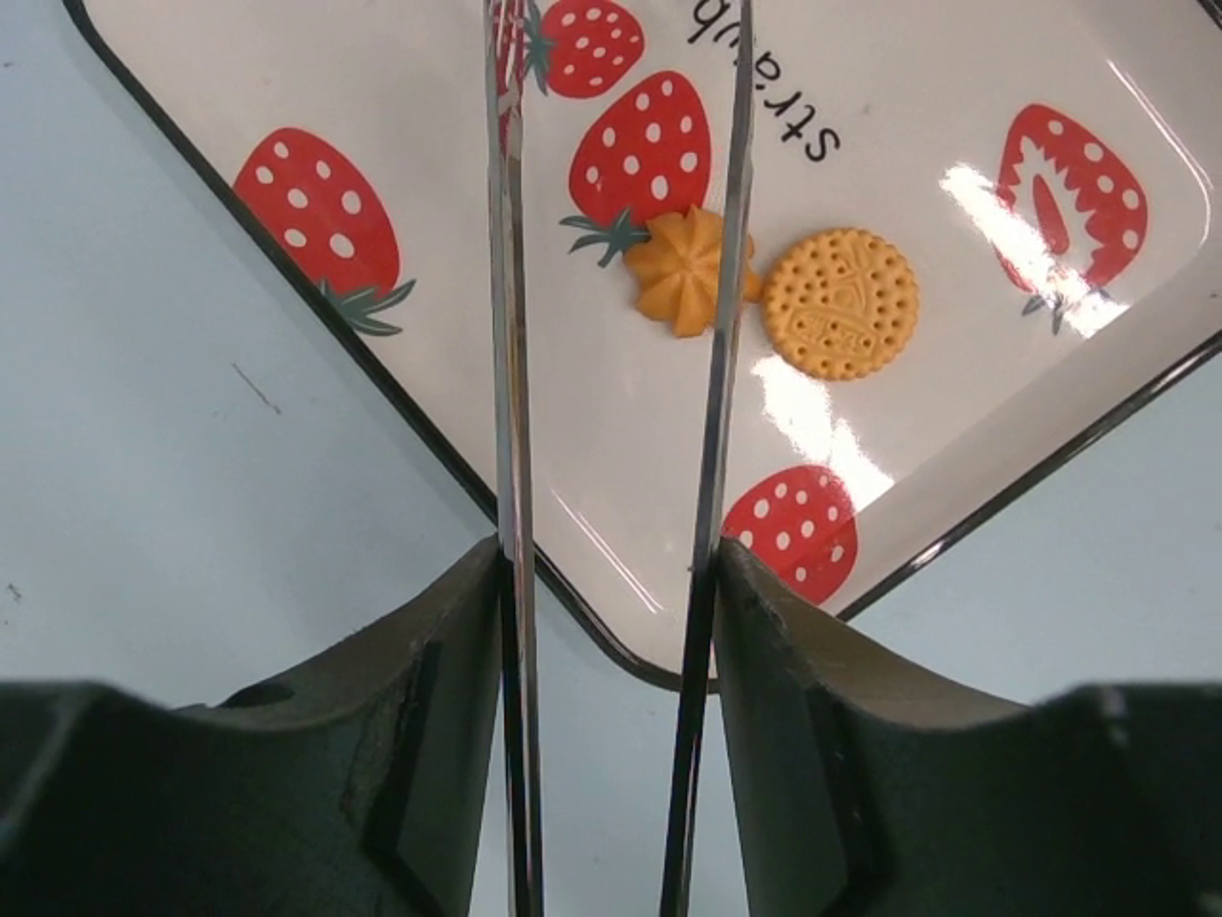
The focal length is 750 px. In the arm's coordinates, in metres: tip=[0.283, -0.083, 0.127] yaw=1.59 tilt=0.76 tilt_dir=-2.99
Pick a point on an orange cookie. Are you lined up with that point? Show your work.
Orange cookie: at (842, 297)
Where the gripper would land if lowered straight down: (653, 473)
Offset right in the image ≈ 0.061 m
Offset up in the image ≈ 0.059 m
Image right, in the arm's axes = (cos(yaw), sin(yaw)) = (cos(1.59), sin(1.59)) = (-0.019, 1.000)
Image up, in the arm's axes = (-sin(yaw), cos(yaw)) = (-1.000, -0.019)
Move = offset right * image right + offset up * image up = 0.061 * (-0.019, 1.000) + 0.059 * (-1.000, -0.019) = (-0.060, 0.060) m
Goal = tip + move = (0.283, -0.083) + (-0.060, 0.060) = (0.223, -0.023) m
Distance to move = sqrt((-0.060)^2 + 0.060^2) = 0.085 m
Lined up (within 0.02 m)? 0.085 >= 0.02, so no
